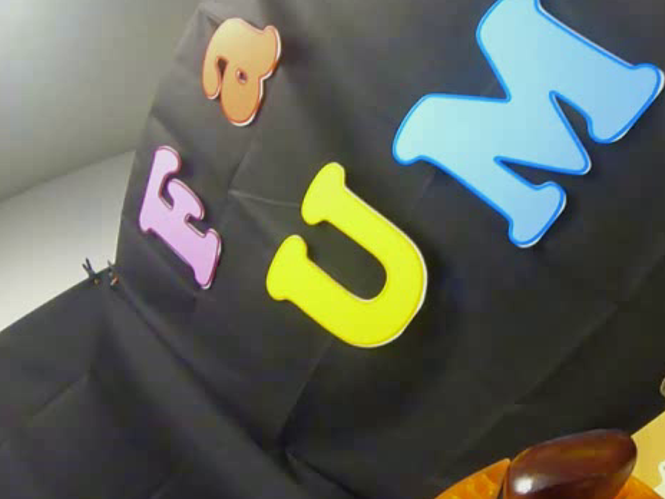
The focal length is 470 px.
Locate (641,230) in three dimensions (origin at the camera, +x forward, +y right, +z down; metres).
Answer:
(0.560, 0.439, -0.036)

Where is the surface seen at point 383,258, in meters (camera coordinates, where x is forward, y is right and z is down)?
(0.835, 0.092, 0.019)

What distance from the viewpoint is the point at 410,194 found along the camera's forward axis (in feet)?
2.540

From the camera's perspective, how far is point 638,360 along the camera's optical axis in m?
0.605

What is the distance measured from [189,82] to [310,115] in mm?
433

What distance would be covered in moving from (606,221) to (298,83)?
64.5 cm

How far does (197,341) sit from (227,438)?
27.4 centimetres

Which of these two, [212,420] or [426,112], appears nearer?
[426,112]

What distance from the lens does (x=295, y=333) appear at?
0.989m

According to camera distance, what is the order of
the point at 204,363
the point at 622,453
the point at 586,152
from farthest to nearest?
the point at 204,363 > the point at 586,152 > the point at 622,453

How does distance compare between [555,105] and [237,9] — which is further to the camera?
[237,9]

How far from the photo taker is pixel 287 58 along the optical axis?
34.83 inches

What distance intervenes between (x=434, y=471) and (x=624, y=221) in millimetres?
708

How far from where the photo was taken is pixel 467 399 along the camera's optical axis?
800 millimetres

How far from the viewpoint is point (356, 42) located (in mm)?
780

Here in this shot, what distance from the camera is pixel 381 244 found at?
32.70 inches

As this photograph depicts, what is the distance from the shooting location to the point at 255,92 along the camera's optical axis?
0.948 metres

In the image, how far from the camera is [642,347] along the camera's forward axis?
59.6 centimetres

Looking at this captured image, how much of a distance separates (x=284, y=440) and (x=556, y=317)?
72.9 cm

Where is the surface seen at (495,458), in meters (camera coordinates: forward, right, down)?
(0.806, 0.288, 0.478)

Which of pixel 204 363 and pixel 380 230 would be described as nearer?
pixel 380 230

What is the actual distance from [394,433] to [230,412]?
1.425ft

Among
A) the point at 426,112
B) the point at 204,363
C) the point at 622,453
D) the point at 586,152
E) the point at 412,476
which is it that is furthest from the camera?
the point at 204,363
